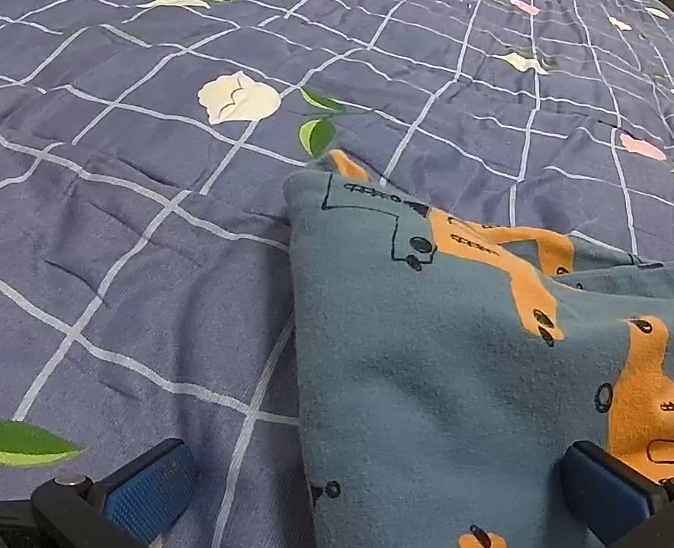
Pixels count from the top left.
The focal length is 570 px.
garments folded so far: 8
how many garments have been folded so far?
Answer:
8 garments
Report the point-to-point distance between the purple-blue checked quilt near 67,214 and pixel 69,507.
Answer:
15 cm.
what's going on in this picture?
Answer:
a gripper is reaching toward a folded blue-grey cloth with orange animal-like prints, lying on a purple-blue checked bedcover with flowers.
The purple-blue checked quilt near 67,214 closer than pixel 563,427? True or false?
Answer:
False.
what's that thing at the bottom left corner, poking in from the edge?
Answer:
a gripper finger with a blue pad
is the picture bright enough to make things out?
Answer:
yes, it's bright enough
